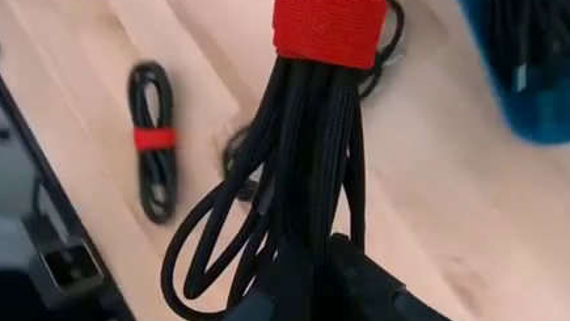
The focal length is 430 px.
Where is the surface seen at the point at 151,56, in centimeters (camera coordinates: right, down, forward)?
(-11.2, -8.7, 35.8)

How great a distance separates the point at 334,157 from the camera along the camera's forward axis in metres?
0.095

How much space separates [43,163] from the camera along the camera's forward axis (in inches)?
16.22

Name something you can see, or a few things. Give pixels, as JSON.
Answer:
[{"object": "red tie", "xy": [329, 11]}]

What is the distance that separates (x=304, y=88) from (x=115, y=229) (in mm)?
332

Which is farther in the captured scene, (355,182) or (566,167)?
(566,167)

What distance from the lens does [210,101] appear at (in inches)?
13.21

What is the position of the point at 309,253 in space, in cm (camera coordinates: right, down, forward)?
(0.5, 2.0, 9.3)

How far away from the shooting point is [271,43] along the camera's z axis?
0.315m

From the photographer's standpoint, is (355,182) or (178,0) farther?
(178,0)

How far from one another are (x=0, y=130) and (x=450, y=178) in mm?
436

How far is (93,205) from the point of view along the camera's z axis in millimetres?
387

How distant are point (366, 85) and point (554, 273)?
0.516ft

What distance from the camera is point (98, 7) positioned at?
38.1 centimetres

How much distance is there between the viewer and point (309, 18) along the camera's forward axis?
8.5 centimetres

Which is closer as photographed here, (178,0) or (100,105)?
(178,0)

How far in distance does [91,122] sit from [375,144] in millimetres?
259

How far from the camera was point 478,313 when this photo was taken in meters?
0.261
